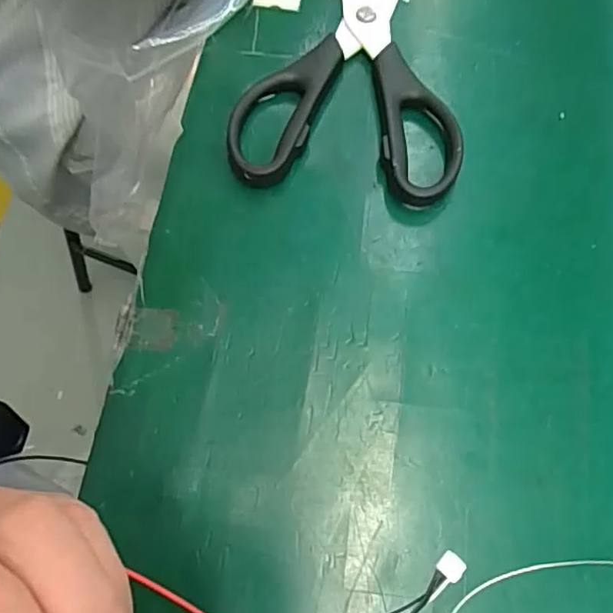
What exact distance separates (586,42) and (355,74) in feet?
0.42

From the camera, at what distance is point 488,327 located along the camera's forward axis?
0.841ft

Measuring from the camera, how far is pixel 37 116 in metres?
0.53

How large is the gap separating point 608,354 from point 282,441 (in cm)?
14.6

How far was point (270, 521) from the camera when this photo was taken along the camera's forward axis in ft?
0.72

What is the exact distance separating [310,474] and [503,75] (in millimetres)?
234

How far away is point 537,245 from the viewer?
27.2 centimetres

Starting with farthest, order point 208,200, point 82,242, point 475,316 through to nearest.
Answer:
1. point 82,242
2. point 208,200
3. point 475,316

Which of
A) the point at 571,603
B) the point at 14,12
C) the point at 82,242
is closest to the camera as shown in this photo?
the point at 571,603

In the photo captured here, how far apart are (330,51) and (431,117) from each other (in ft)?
0.21

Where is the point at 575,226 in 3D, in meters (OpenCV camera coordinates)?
(0.130, -0.037, 0.279)

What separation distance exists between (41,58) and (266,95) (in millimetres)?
311

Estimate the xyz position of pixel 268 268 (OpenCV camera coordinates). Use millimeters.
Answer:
(-17, -15, 265)

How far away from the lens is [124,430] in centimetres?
23.5

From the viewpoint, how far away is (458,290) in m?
0.26

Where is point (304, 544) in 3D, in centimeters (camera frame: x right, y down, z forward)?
(0.0, 9.3, 21.7)

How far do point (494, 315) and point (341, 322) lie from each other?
0.07 metres

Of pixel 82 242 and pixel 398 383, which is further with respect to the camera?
pixel 82 242

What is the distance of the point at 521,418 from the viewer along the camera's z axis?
0.24m

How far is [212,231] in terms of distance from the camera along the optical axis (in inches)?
10.90

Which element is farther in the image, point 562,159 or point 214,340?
point 562,159

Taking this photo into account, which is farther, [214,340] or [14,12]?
[14,12]

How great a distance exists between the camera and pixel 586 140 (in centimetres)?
30.1
